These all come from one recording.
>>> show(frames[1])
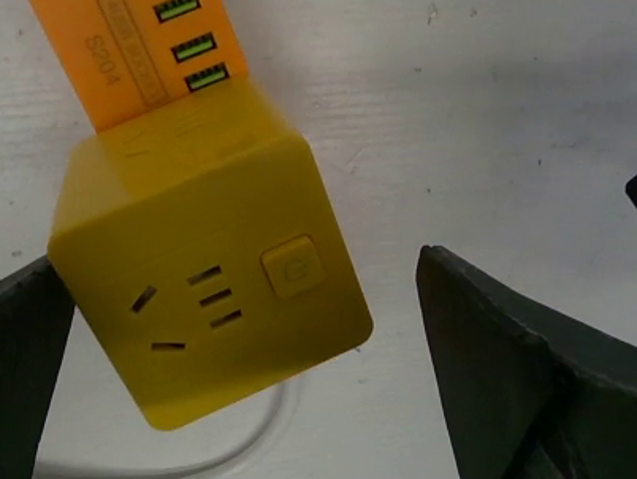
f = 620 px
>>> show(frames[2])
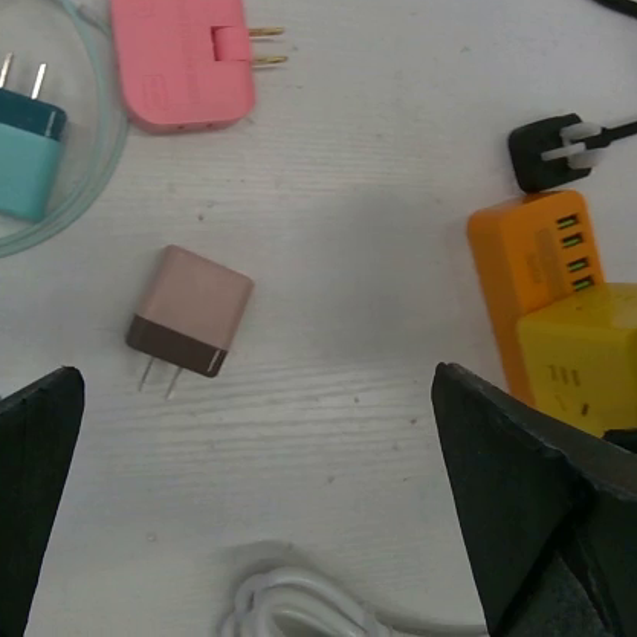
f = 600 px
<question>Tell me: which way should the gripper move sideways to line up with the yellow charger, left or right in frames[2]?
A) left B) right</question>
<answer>B)</answer>
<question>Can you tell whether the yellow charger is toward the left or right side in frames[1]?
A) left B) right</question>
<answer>A)</answer>
